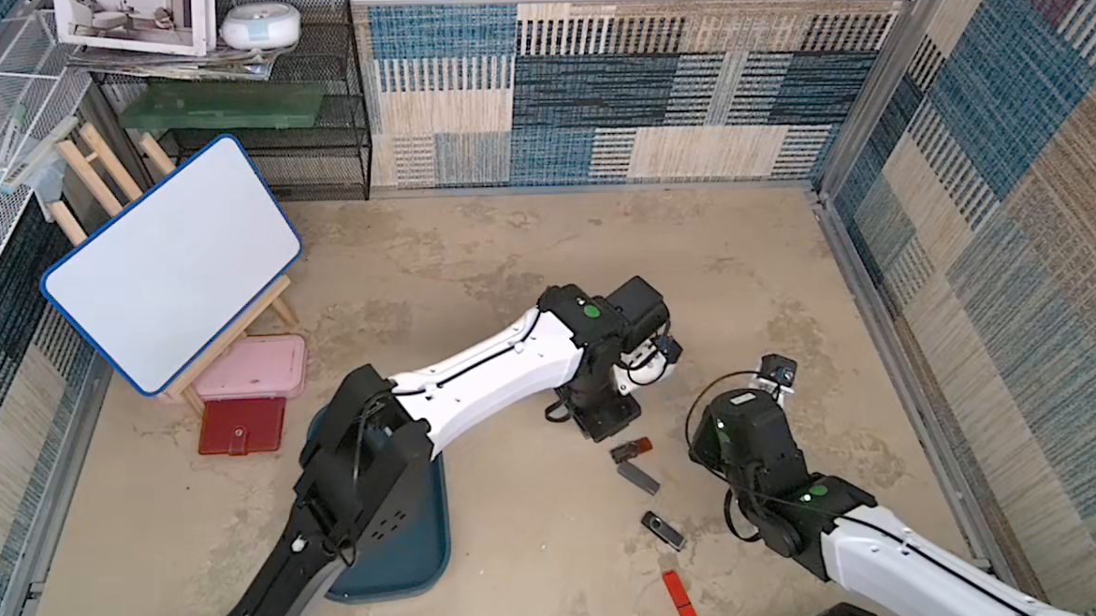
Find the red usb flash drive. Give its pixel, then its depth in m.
(675, 590), 0.829 m
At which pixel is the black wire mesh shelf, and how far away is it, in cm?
(331, 163), 121.8 cm
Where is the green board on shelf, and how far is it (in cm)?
(159, 106), 101.1 cm
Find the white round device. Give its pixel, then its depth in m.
(260, 25), 0.886 m
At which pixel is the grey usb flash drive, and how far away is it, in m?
(626, 469), 0.912 m
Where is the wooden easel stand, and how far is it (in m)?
(101, 192), 0.828 m
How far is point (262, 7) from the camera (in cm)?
94.7
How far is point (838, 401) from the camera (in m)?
0.980
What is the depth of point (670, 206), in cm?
121.4
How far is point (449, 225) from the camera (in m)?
1.197
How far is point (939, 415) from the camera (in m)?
1.006
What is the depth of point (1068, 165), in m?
0.775
